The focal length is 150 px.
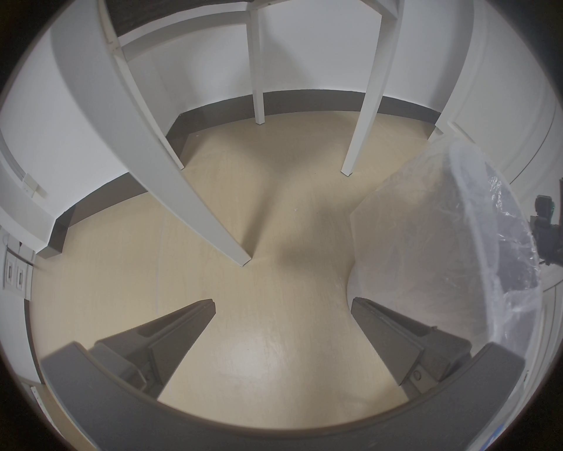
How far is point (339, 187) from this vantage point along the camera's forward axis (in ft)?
1.153

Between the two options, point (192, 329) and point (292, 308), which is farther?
point (292, 308)

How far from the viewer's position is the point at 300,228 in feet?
1.004

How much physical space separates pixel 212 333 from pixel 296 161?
44.1 cm

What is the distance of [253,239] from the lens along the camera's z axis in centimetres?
29.9

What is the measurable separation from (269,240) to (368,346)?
277mm

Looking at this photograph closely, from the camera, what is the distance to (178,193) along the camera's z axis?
9.3cm

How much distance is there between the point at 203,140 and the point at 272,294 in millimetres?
554

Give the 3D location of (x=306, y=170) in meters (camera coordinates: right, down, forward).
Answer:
(0.068, -0.146, 0.378)

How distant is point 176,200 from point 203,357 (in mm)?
286

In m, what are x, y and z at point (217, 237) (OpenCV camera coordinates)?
(-0.071, 0.012, 0.160)

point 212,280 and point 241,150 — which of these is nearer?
point 212,280

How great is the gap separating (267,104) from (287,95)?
0.082 m

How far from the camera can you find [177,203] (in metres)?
0.098

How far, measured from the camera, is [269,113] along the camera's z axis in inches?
20.31

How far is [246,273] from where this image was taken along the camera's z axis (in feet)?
0.887

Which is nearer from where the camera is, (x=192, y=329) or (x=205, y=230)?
(x=192, y=329)

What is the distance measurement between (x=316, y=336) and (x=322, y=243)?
17.2cm

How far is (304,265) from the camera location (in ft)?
0.898

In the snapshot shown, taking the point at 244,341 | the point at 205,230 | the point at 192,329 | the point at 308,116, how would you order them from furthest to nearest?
the point at 308,116 > the point at 244,341 > the point at 205,230 > the point at 192,329

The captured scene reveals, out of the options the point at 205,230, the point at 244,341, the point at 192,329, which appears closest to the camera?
the point at 192,329

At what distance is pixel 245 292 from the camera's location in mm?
255

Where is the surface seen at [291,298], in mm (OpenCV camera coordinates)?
(18, 126, 249)
